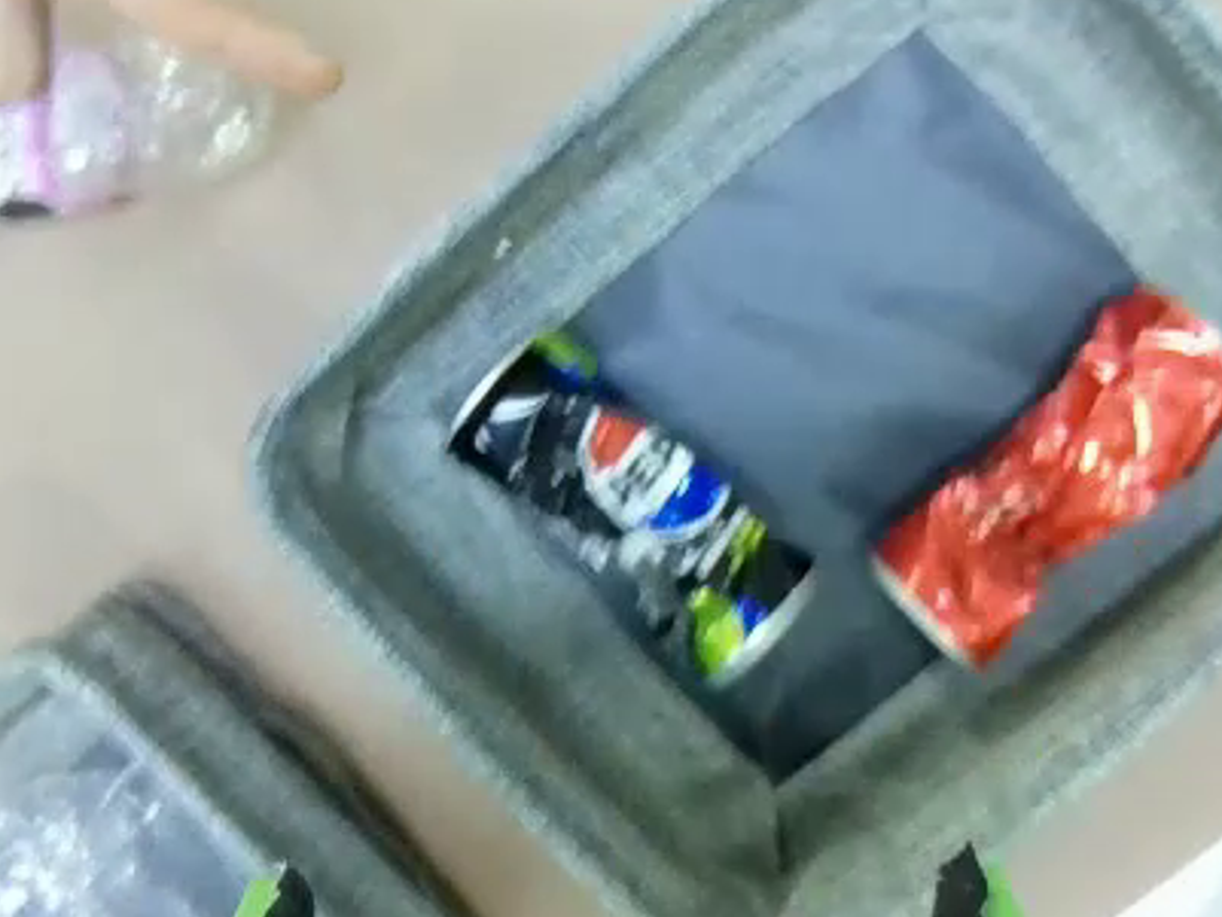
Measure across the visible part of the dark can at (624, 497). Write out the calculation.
Real size ≈ 10.7 cm
Opposite edges: (491, 372), (773, 637)
Size in the image = √((773 - 491)² + (637 - 372)²) = 387 px
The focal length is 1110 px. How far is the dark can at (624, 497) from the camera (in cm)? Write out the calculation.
Distance from the camera = focal length × real size / size in the image = 1110 × 10.7 / 387 = 30.7 cm
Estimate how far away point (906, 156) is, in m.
0.315
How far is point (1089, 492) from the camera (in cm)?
29.1
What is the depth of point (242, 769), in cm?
33.7
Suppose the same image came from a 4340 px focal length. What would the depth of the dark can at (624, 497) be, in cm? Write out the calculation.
Distance from the camera = focal length × real size / size in the image = 4340 × 10.7 / 387 = 120.0 cm
